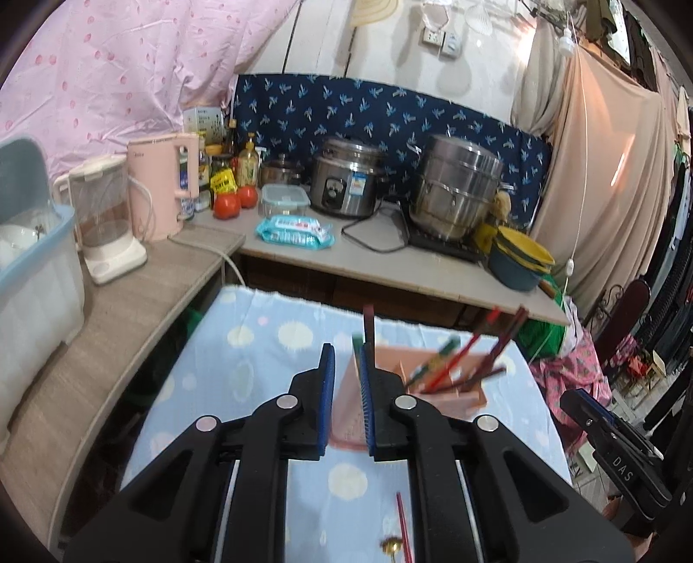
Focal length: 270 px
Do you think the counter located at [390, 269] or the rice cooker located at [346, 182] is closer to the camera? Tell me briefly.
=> The counter, it seems.
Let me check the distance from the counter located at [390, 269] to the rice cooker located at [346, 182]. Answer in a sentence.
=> I get 332 mm.
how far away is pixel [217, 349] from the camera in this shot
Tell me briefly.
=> 373 mm.
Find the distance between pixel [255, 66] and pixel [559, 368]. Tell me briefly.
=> Roughly 1879 mm in a straight line.
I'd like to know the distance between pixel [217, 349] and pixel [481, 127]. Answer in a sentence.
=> I get 1196 mm.
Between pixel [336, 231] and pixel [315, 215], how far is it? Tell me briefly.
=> Around 116 mm.
